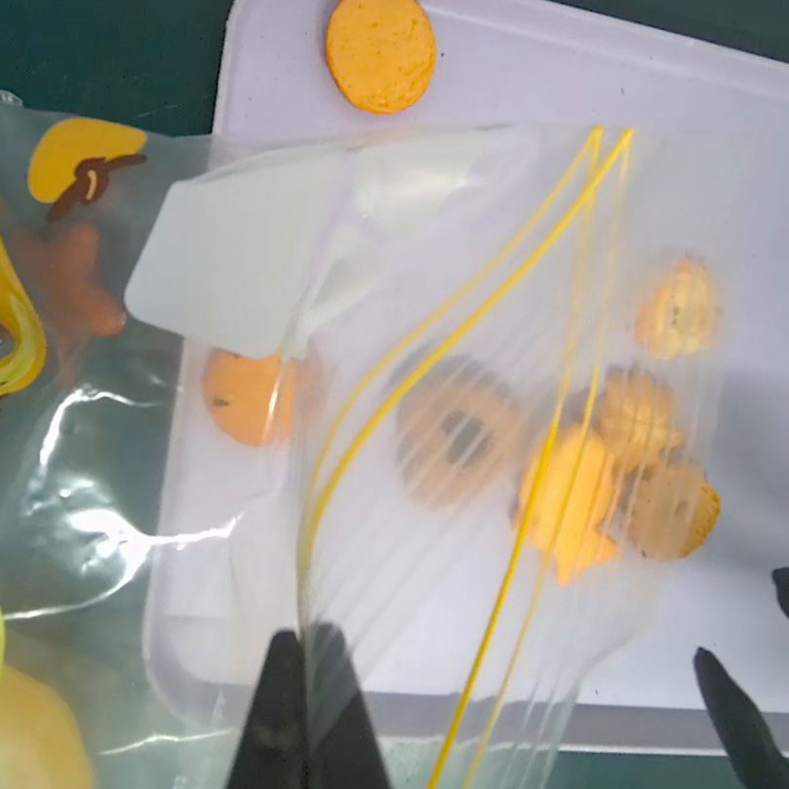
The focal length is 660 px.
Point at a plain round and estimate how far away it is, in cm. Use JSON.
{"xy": [383, 45], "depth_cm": 23.8}
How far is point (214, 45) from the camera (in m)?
0.235
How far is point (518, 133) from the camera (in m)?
0.253
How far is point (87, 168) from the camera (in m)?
0.225
